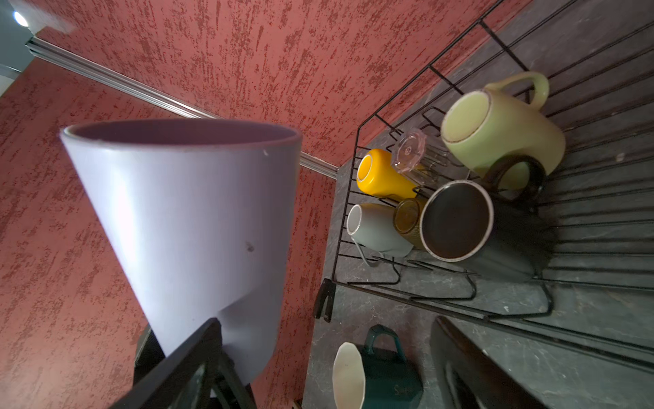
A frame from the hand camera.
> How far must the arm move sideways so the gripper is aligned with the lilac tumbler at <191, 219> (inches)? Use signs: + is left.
+1.8
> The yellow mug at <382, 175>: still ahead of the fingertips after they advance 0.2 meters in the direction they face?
Yes
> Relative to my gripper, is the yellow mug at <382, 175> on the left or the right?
right
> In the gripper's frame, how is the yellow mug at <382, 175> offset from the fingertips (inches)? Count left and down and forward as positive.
[-3.9, +2.1, +12.3]
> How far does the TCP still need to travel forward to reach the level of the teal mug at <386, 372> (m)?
0.120
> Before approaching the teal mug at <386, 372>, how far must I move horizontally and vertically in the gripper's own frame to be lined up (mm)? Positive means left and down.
[-84, +246]
